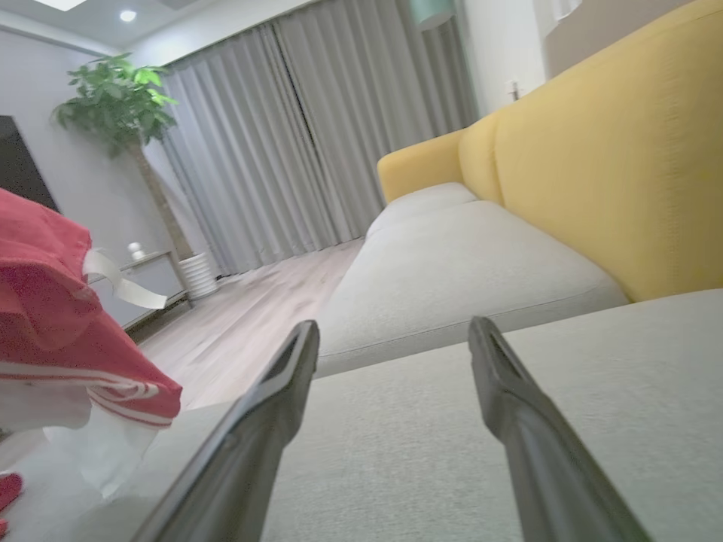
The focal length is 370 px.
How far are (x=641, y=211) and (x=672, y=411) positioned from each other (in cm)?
37.7

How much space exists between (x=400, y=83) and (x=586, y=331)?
11.393 ft

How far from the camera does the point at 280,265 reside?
3.681 metres

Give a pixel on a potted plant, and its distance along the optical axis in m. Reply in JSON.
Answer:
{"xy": [126, 113], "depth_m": 2.959}

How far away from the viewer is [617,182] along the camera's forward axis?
54.7 centimetres

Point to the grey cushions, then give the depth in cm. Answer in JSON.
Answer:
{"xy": [449, 264], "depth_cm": 75.4}

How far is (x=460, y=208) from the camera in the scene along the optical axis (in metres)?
1.422

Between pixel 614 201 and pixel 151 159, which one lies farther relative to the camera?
pixel 151 159

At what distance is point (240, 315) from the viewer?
240.4 centimetres

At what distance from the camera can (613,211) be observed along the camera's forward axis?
0.572 metres

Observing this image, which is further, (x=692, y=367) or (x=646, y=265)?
(x=646, y=265)

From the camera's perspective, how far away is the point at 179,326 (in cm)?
262.4

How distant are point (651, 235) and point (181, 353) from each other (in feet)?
6.932

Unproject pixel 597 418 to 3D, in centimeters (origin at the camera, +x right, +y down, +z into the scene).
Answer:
(17.0, 10.6, 24.6)

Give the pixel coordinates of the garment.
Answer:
[6,301]

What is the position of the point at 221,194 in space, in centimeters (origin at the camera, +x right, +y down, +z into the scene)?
(-140.1, -75.9, 390.4)

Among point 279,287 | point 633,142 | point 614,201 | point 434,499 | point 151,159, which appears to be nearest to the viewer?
point 434,499

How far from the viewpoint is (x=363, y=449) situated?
29.3cm

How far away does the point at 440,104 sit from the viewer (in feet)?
11.063

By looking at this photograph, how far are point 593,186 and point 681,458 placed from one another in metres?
0.543
